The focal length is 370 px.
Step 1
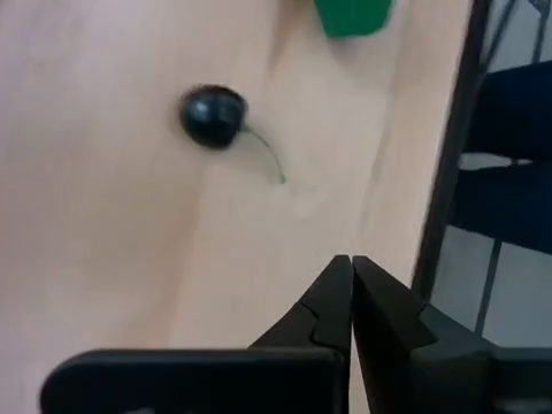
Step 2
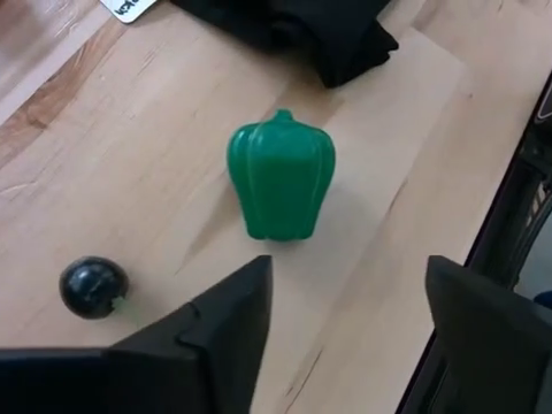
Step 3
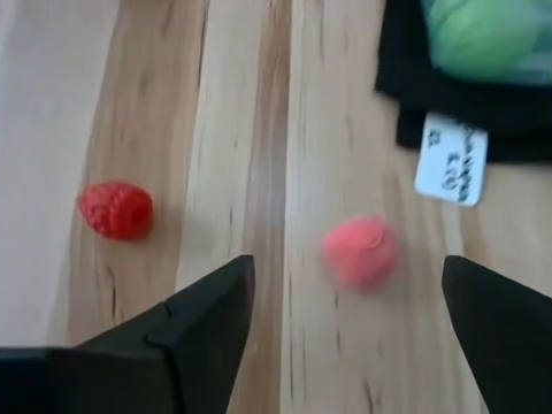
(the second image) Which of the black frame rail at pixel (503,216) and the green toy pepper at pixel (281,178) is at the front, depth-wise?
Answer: the green toy pepper
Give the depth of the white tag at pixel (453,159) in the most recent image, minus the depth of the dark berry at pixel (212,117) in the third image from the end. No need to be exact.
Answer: 59 millimetres
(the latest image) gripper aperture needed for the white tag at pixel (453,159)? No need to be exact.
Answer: 36 millimetres
